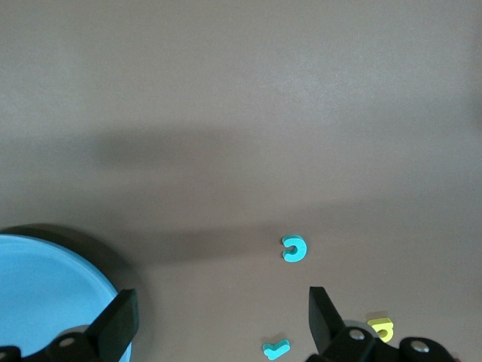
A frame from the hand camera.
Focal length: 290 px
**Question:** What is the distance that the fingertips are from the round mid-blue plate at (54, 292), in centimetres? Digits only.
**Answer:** 19.9

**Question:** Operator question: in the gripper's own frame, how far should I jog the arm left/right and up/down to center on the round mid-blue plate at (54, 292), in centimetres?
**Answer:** left: 16.5 / down: 4.7

